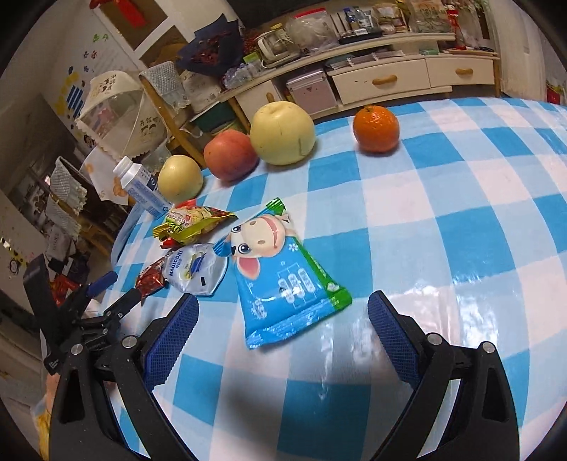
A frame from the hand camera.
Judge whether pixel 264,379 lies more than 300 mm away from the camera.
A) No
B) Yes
A

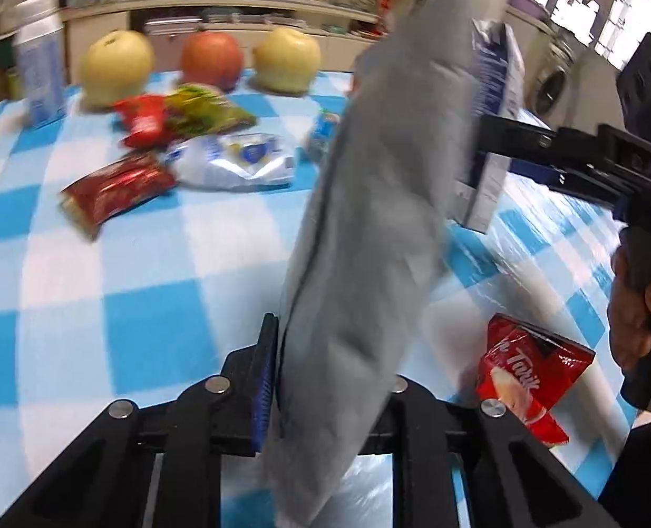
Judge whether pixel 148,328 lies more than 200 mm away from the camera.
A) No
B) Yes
A

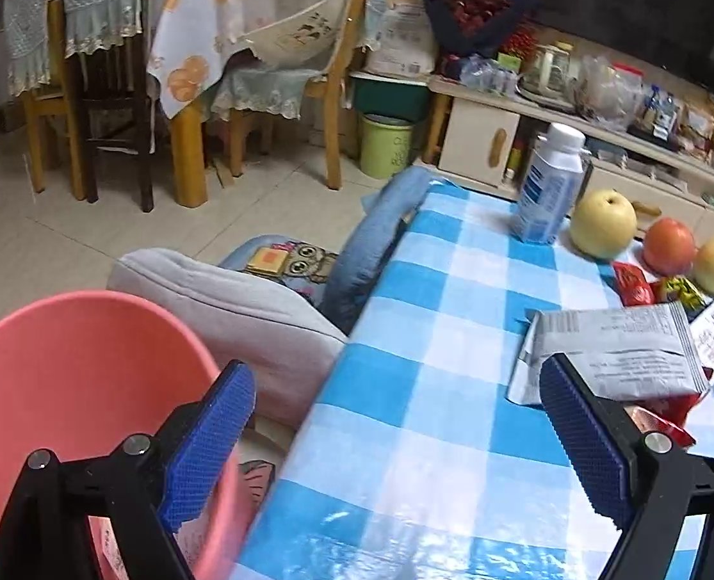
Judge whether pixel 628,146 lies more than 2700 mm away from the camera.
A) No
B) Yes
A

